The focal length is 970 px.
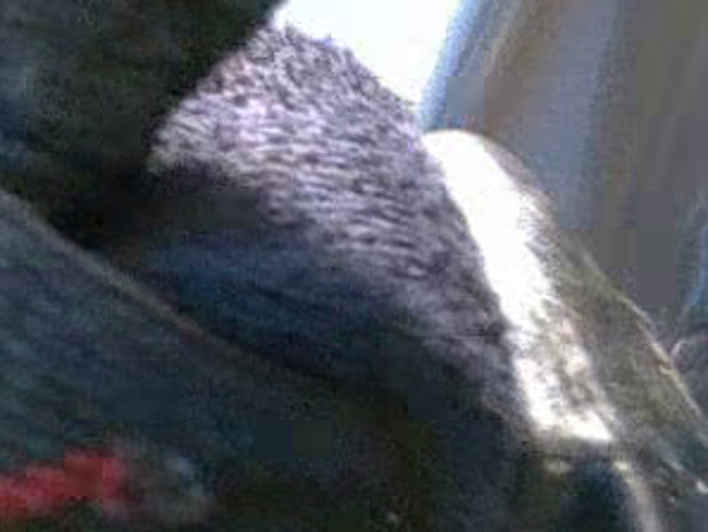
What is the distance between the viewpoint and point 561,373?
63 mm

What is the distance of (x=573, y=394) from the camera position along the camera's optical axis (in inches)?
2.47

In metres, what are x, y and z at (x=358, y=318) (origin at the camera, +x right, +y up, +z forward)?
(0.000, -0.003, 0.058)

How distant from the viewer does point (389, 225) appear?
6.1cm

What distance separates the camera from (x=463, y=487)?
0.06 meters

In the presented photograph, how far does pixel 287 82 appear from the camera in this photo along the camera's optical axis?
63 mm

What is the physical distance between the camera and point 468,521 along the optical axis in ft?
0.20

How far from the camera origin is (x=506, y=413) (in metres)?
0.06

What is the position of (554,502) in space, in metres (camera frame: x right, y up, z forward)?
(0.012, -0.014, 0.061)

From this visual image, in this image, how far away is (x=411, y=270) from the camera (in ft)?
0.20

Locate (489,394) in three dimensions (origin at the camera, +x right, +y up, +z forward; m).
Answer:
(0.008, -0.008, 0.061)

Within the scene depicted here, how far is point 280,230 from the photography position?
0.06m
